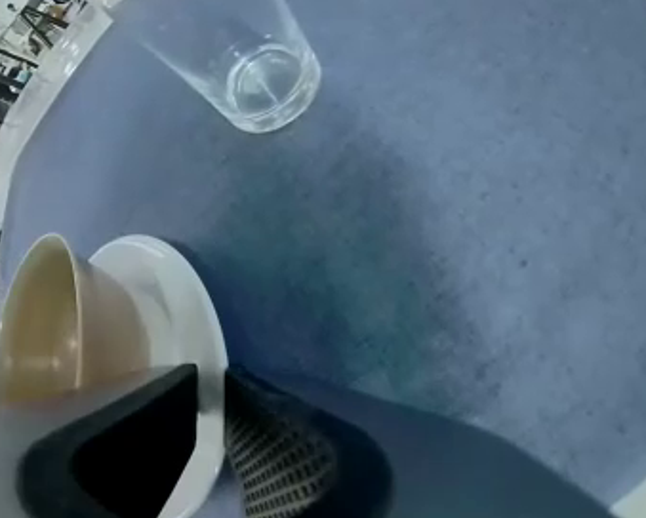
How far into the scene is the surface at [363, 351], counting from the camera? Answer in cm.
The camera is 10.2 centimetres from the surface at [363, 351].

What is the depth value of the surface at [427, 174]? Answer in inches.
The camera is 4.2 inches from the surface at [427, 174].

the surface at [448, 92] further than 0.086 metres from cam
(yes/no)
yes

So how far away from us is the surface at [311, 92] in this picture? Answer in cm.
Estimated at 12.6 centimetres.

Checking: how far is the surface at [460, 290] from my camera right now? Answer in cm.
9.7 centimetres.

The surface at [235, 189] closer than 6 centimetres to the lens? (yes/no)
no

